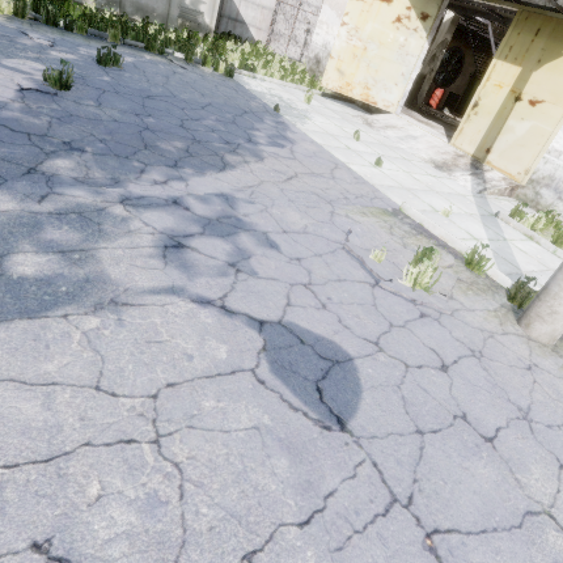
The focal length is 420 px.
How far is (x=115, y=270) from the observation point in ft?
11.9

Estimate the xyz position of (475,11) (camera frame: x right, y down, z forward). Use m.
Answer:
(7.00, -9.73, 14.29)

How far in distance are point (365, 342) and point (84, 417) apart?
7.72 feet

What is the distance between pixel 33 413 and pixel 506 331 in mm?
4689

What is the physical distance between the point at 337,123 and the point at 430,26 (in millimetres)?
5028

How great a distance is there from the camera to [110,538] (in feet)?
6.74

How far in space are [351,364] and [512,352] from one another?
216cm

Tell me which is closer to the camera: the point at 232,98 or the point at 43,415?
the point at 43,415

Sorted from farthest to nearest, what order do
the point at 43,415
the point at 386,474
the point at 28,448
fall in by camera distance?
the point at 386,474
the point at 43,415
the point at 28,448

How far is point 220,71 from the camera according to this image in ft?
41.3

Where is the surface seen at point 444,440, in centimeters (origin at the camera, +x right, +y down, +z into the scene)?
(124, 120, 316)

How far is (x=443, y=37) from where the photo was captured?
1749 centimetres

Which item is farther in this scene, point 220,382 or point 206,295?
point 206,295

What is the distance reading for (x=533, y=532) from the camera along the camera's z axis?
2730 millimetres

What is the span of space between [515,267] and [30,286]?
6.72 m

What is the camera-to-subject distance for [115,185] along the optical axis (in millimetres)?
4864

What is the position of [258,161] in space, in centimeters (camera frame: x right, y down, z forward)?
(-37, -205, 707)

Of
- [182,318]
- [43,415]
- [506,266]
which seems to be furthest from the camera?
[506,266]

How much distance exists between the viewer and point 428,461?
295cm

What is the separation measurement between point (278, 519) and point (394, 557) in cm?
69

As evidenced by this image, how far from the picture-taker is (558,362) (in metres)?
4.63

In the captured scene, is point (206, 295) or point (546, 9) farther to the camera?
point (546, 9)

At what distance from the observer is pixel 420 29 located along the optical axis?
13156mm
